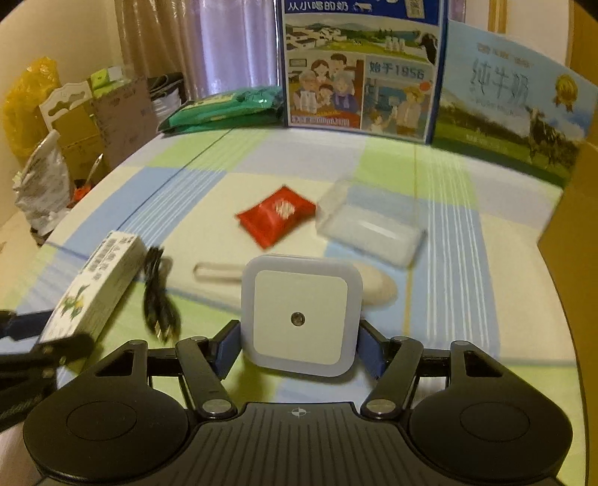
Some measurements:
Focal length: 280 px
Of the two, pixel x=506, y=268 and pixel x=289, y=29, which one is farther back?
Pixel x=289, y=29.
what's the real distance pixel x=261, y=378 to pixel x=127, y=219
Round it. Don't use digits.
Twenty-three centimetres.
Tell me the distance between the camera and pixel x=127, y=219. Round it. Don't use digits.
Twenty-seven centimetres.
Which of pixel x=278, y=125 and pixel x=363, y=169 is at the front, depth-wise?
Pixel x=363, y=169.
Are the camera and pixel x=356, y=107 less than 10 centimetres apart? Reply YES or NO.
NO.
